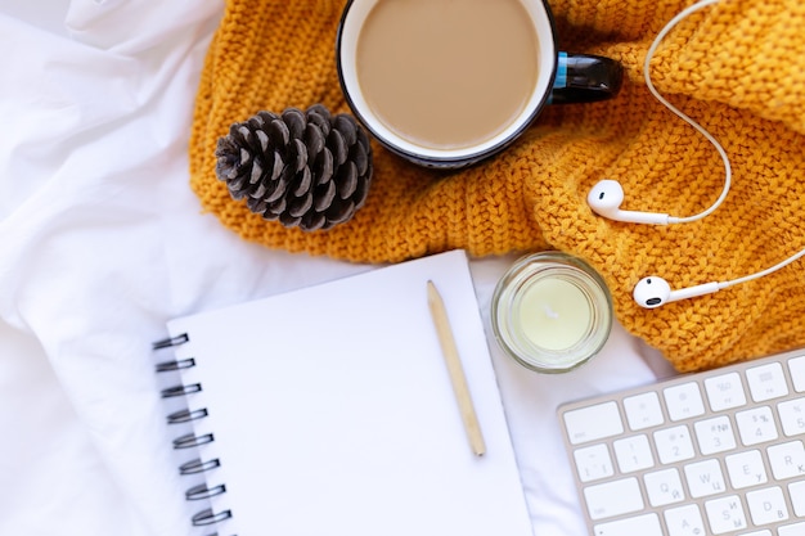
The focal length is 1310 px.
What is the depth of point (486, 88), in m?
0.573
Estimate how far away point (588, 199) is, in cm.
58.6
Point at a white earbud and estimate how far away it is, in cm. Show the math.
Pixel: (664, 292)
Endpoints: (632, 293), (720, 288)
Size in pixels = √((720 - 632)² + (293 - 288)²) = 88 px
Physical size ≈ 3.9 cm
Distance from the camera = focal length · physical size / size in pixels = 1310 · 3.9 / 88 = 58.1 cm
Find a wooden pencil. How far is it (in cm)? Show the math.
Pixel: (455, 370)
Endpoints: (430, 282), (480, 454)
Size in pixels = √((480 - 430)² + (454 - 282)²) = 179 px
Physical size ≈ 8.3 cm
Distance from the camera = focal length · physical size / size in pixels = 1310 · 8.3 / 179 = 60.7 cm
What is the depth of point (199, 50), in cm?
62.4
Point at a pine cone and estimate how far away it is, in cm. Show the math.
Pixel: (297, 166)
Endpoints: (215, 154), (370, 175)
Size in pixels = √((370 - 215)² + (175 - 154)²) = 156 px
Physical size ≈ 6.9 cm
Distance from the camera = focal length · physical size / size in pixels = 1310 · 6.9 / 156 = 57.9 cm
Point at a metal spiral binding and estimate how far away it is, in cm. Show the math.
Pixel: (190, 438)
Endpoints: (170, 338), (214, 534)
Size in pixels = √((214 - 170)² + (534 - 338)²) = 201 px
Physical size ≈ 9.4 cm
Distance from the camera = focal length · physical size / size in pixels = 1310 · 9.4 / 201 = 61.3 cm
